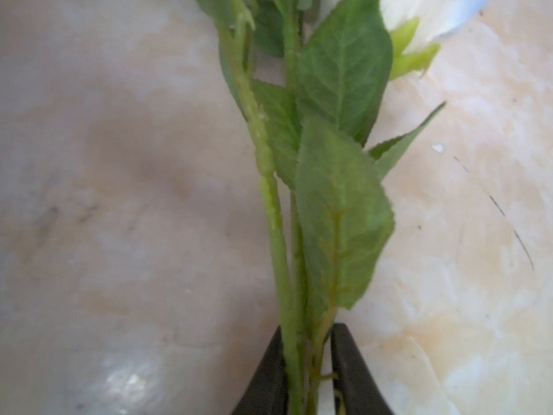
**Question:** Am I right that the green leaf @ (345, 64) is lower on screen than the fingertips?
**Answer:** no

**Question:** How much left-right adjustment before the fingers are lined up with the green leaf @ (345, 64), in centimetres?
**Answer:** 1.1 centimetres right

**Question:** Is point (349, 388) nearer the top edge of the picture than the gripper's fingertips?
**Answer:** no

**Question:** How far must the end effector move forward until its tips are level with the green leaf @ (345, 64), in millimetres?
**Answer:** 23 millimetres

